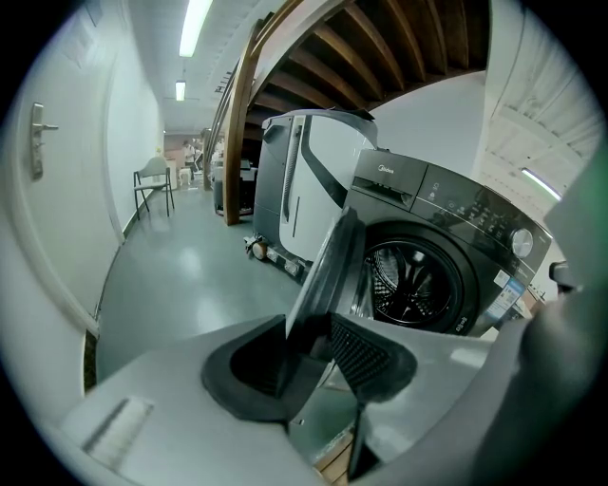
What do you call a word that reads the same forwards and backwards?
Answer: A palindrome
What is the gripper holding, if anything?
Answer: The gripper doesn't appear to be holding anything.
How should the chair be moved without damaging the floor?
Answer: Lift it rather than dragging it.
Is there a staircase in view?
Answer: Yes, there is a wooden staircase overhead.
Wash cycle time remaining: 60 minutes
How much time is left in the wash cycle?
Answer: There are 60 minutes left in the wash cycle.
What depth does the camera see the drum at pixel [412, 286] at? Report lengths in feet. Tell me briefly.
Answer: Close to 2.2 feet.
